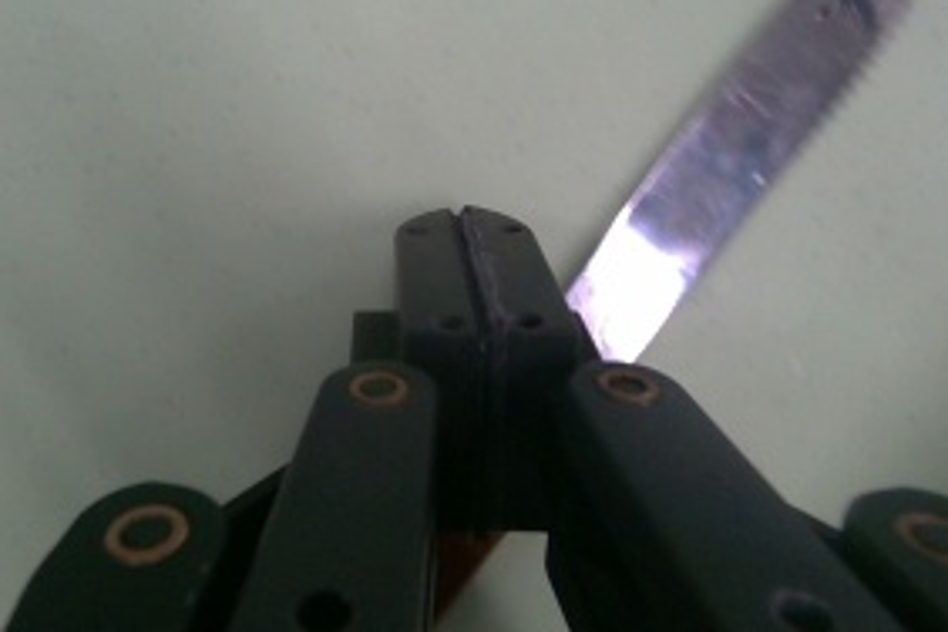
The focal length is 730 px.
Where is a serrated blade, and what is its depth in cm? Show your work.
Position in the image: (758, 129)
Edges: (740, 54), (822, 119)
Span in pixels = sqrt((822 - 740)^2 + (119 - 54)^2) = 105 px
Real span: about 1.6 cm
Depth = focal length * real span / span in pixels = 730 * 1.6 / 105 = 11.1 cm
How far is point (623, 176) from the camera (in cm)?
11.1
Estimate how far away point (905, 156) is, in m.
0.108
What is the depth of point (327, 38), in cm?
11.4
